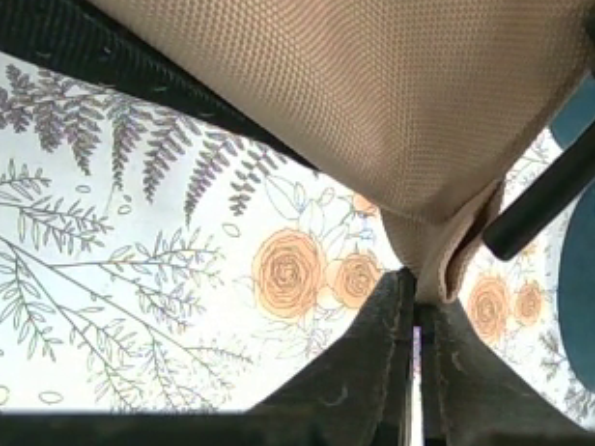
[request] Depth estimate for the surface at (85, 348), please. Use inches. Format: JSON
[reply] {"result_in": 11.0}
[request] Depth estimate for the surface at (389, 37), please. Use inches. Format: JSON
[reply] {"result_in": 4.6}
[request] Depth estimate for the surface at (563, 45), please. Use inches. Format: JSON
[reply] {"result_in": 4.0}
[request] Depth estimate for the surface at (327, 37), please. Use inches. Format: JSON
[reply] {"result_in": 4.5}
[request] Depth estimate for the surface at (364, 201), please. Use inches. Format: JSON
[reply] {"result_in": 14.2}
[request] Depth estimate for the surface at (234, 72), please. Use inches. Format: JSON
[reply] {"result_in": 4.4}
